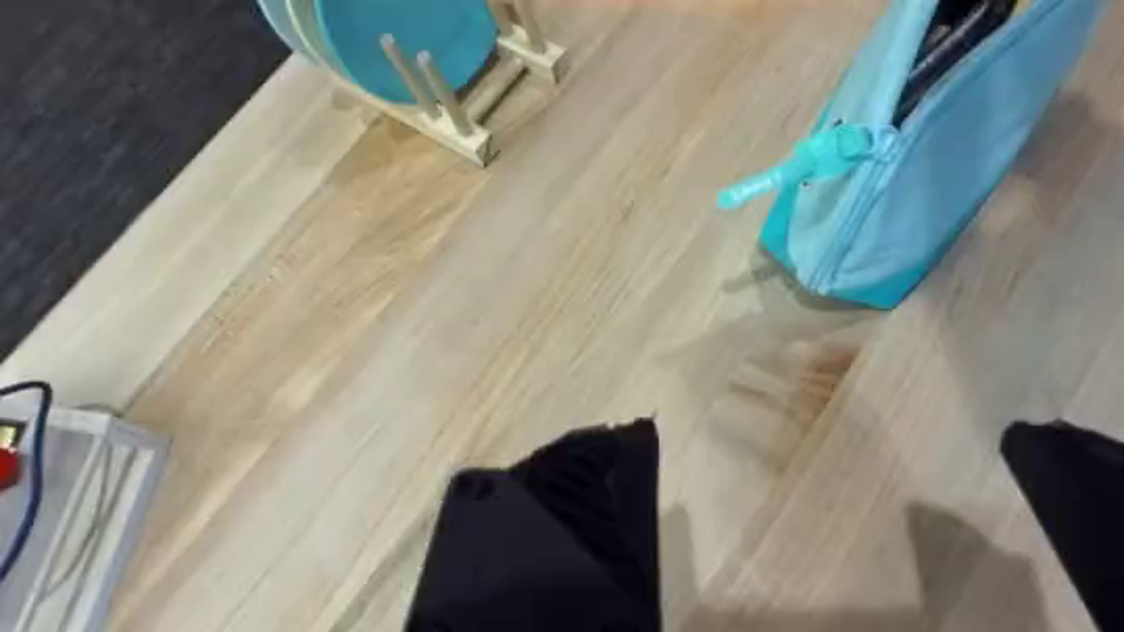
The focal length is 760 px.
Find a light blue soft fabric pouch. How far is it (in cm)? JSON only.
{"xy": [883, 186], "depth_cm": 30.1}
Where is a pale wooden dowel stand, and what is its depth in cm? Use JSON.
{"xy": [447, 117], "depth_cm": 42.6}
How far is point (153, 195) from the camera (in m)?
1.619
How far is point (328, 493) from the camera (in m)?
0.382
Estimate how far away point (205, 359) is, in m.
0.419
